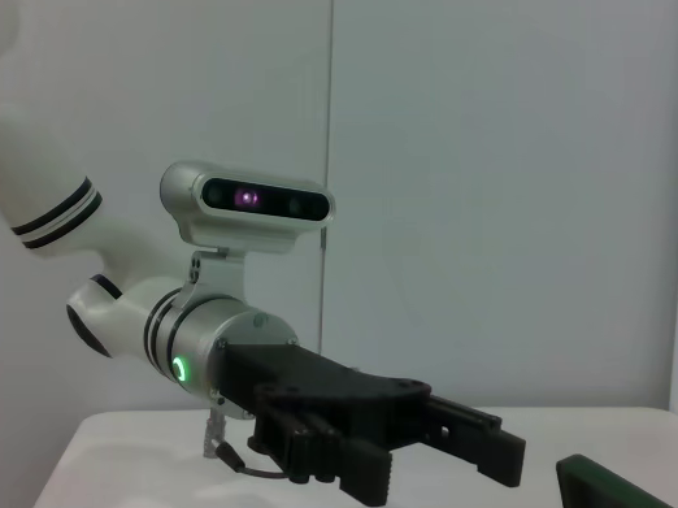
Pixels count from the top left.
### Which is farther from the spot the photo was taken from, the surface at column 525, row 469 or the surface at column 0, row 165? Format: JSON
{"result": "surface at column 525, row 469"}

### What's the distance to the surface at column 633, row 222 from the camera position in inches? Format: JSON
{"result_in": 32.1}

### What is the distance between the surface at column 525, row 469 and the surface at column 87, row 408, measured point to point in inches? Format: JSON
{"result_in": 15.7}

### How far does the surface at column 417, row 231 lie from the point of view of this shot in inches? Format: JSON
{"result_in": 30.5}

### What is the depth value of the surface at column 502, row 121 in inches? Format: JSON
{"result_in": 30.3}

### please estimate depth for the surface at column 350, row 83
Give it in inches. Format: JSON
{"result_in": 28.9}

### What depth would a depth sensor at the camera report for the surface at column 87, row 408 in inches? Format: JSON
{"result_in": 29.1}

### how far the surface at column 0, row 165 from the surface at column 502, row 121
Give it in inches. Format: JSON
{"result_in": 19.4}

